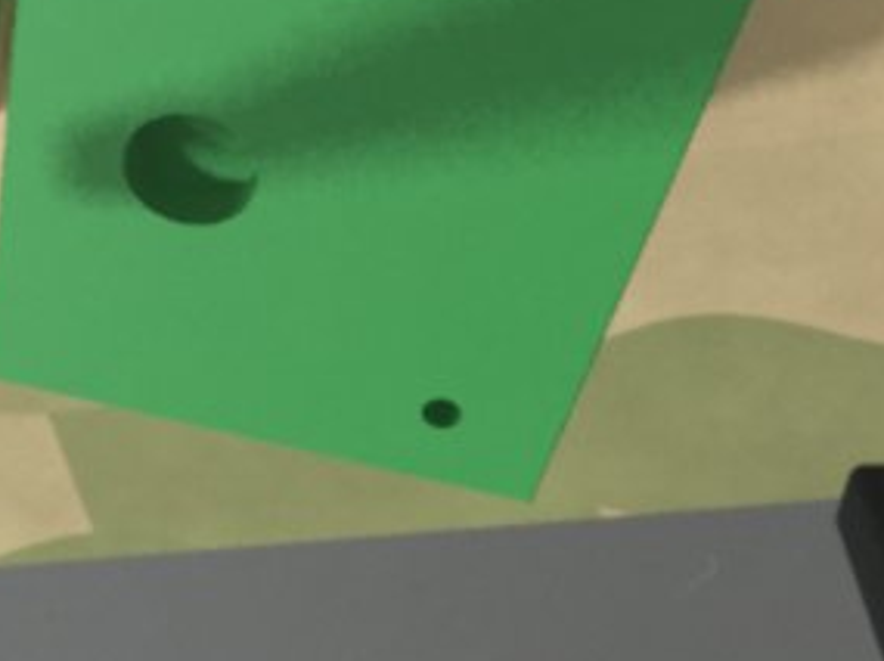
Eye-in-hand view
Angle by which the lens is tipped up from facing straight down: 42°
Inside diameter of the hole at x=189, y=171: 14mm
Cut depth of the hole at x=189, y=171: 6mm
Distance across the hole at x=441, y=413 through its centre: 5mm
